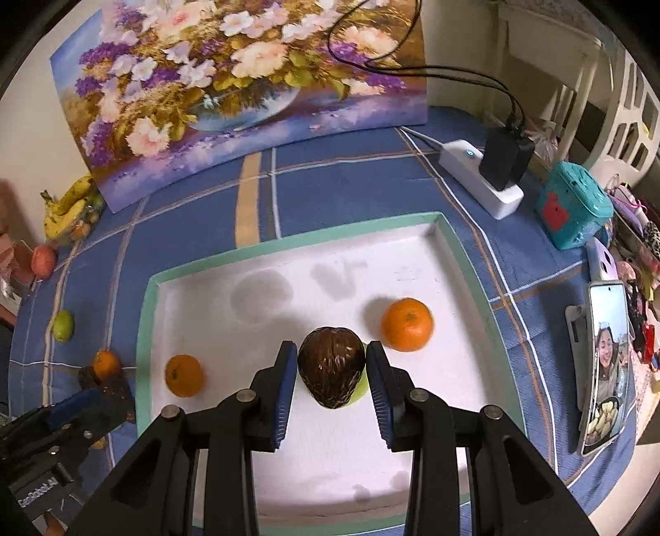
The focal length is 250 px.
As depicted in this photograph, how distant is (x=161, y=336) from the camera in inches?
8.14

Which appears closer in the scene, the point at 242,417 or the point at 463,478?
the point at 242,417

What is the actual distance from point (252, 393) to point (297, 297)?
14.0cm

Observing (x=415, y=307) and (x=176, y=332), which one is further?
(x=176, y=332)

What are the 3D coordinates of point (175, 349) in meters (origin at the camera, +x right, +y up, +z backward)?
(-0.145, -0.062, -0.202)

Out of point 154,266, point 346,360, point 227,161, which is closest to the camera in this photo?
point 346,360

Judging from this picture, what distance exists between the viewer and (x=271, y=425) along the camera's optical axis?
6.7 cm

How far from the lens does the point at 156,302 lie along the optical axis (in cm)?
21.1

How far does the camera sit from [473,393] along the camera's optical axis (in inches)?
6.23

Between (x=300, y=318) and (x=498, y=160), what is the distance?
0.252 metres

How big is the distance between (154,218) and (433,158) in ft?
1.318

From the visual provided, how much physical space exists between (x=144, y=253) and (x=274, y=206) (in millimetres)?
187

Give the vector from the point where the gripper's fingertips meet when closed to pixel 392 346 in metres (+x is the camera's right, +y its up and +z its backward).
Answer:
(0.044, -0.009, -0.044)

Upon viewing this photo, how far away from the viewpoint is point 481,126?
0.341m

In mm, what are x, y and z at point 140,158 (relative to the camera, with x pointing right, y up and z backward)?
(-304, 200, -287)

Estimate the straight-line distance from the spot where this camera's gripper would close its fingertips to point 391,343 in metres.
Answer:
0.061

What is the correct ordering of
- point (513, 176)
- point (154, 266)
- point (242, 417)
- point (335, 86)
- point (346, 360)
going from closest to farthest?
point (242, 417) < point (346, 360) < point (513, 176) < point (154, 266) < point (335, 86)

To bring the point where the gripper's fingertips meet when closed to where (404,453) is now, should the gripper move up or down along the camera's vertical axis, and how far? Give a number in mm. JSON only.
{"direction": "down", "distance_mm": 86}

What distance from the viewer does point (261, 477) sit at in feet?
0.476

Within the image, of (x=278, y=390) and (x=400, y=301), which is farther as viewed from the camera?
(x=400, y=301)

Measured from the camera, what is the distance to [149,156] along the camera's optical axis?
0.290 metres

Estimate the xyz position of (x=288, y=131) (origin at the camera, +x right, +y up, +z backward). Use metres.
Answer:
(-0.060, 0.222, -0.321)

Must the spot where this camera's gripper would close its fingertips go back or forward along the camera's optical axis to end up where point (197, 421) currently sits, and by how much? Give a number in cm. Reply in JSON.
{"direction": "back", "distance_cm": 6.3}

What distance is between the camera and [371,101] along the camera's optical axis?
0.299 metres

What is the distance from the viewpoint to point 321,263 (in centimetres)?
22.8

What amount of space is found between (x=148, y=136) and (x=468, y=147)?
460 mm
